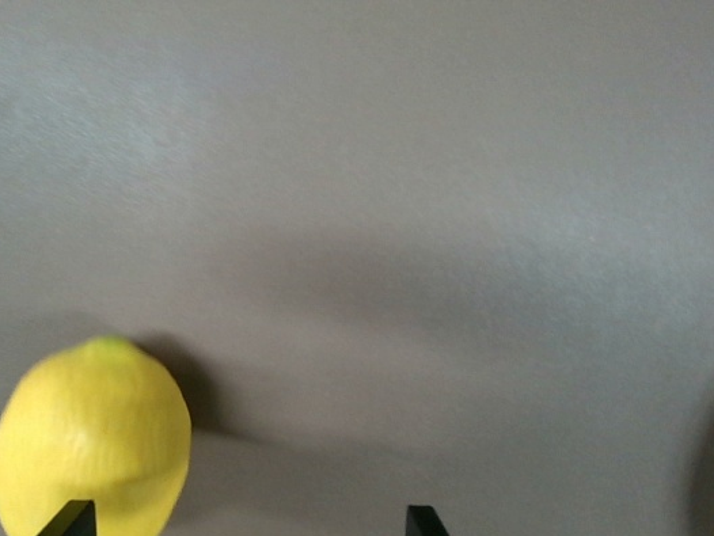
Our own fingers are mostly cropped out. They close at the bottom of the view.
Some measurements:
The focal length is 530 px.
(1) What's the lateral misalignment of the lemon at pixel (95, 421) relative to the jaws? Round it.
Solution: Looks like 0.05 metres left.
